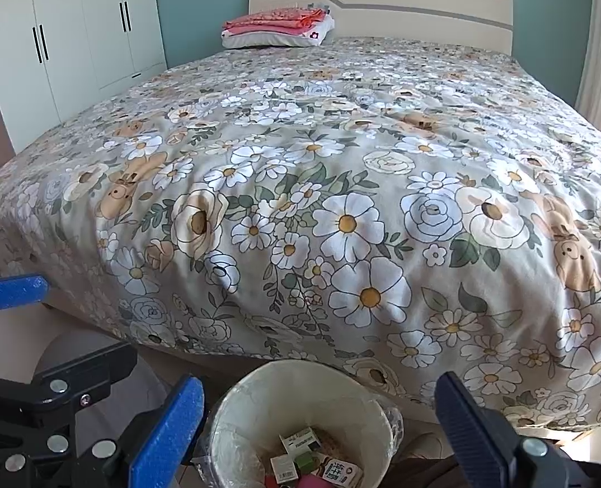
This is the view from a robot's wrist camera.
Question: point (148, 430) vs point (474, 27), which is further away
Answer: point (474, 27)

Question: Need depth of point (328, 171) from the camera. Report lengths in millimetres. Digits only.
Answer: 400

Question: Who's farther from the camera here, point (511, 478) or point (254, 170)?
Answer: point (254, 170)

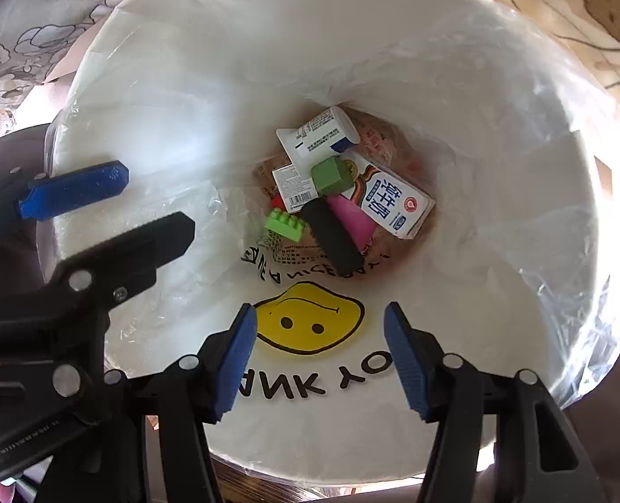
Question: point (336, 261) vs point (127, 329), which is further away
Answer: point (336, 261)

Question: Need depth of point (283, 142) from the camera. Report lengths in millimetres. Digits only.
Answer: 270

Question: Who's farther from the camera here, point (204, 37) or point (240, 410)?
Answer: point (240, 410)

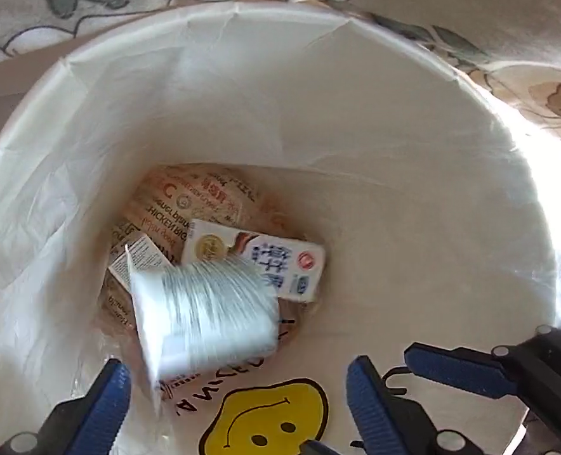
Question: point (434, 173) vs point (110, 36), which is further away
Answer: point (434, 173)

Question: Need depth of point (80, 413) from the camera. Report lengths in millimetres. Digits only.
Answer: 78

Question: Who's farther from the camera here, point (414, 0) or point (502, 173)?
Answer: point (502, 173)

